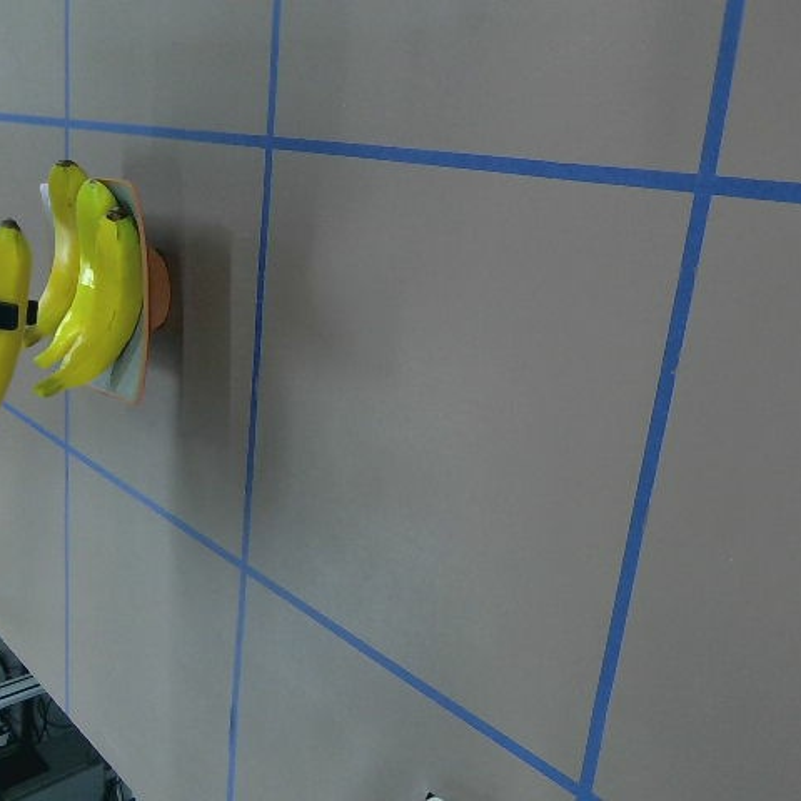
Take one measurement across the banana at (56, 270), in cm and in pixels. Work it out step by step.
Actual span ≈ 18.0 cm
Edges: (47, 334), (72, 162)
Span in pixels = √((72 - 47)² + (334 - 162)²) = 174 px
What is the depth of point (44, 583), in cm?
110.2
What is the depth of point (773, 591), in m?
0.419
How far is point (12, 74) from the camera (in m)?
0.982
